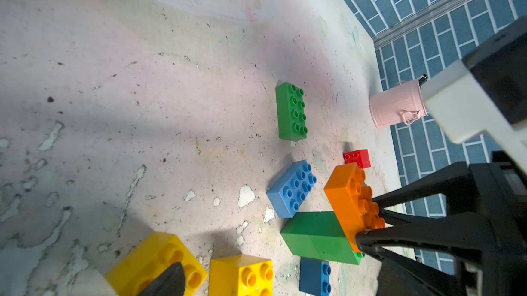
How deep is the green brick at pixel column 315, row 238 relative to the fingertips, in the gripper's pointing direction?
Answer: 74 mm
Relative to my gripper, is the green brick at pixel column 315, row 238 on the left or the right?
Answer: right
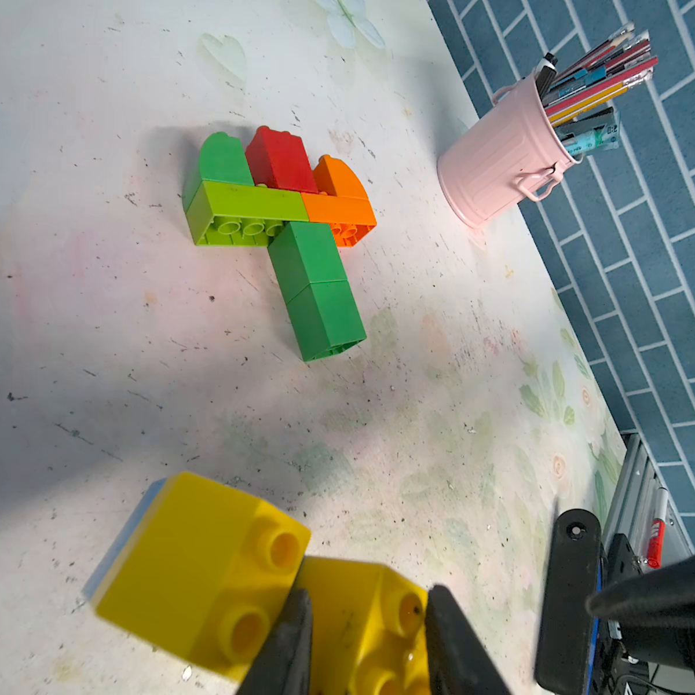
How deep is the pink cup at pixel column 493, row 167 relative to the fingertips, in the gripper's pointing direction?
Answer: 381 mm
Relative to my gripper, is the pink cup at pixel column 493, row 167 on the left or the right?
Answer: right
